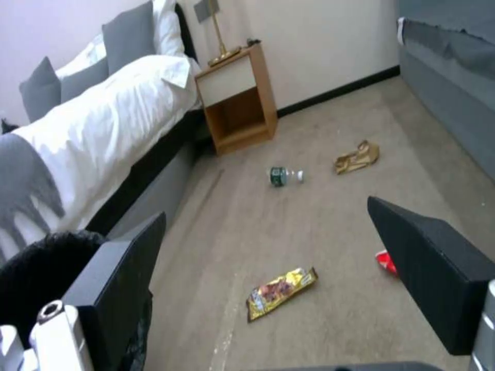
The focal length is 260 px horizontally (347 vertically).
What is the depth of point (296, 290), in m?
0.684
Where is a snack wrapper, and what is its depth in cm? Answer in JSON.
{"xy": [281, 292], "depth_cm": 70.0}
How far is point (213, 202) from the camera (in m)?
1.306
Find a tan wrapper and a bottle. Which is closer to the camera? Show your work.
Tan wrapper: pixel (357, 157), depth ~ 102.0 cm
Bottle: pixel (284, 176), depth ~ 113.9 cm
Comparison: 102.0 < 113.9
Closer to the camera: tan wrapper
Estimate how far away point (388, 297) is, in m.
0.586
